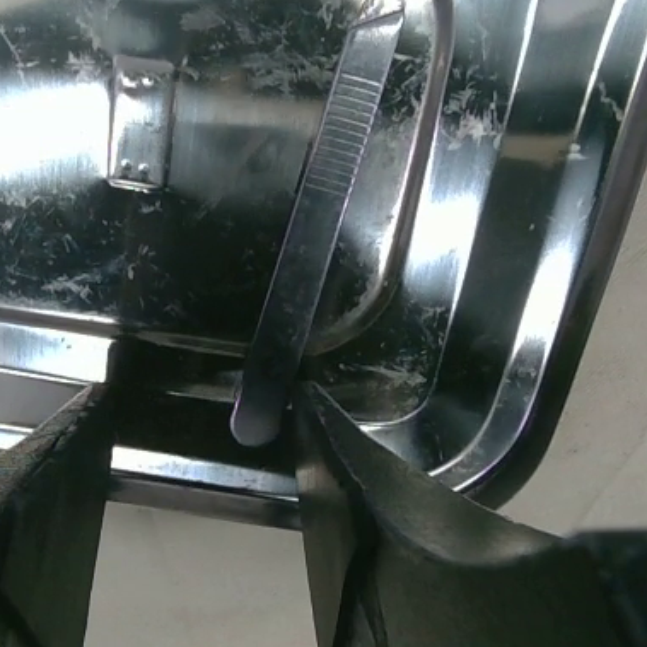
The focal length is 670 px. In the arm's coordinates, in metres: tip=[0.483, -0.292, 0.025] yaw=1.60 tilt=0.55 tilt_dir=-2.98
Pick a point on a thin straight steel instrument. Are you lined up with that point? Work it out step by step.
Thin straight steel instrument: pixel (273, 357)
Going straight down, the gripper lands at: (204, 388)
Gap right in the picture ≈ 0.015 m
Gap up in the picture ≈ 0.010 m
Picture right, in the arm's axes = (cos(yaw), sin(yaw)) = (cos(1.60), sin(1.60)) = (-0.029, 1.000)
Picture up, in the arm's axes = (-sin(yaw), cos(yaw)) = (-1.000, -0.029)
Move = gap right × picture right + gap up × picture up = 0.015 × (-0.029, 1.000) + 0.010 × (-1.000, -0.029) = (-0.010, 0.015) m
New position = tip + move = (0.483, -0.292) + (-0.010, 0.015) = (0.473, -0.277) m
Distance to move = √((-0.010)² + 0.015²) = 0.018 m
Lined up (within 0.02 m)? 0.018 < 0.02, so yes
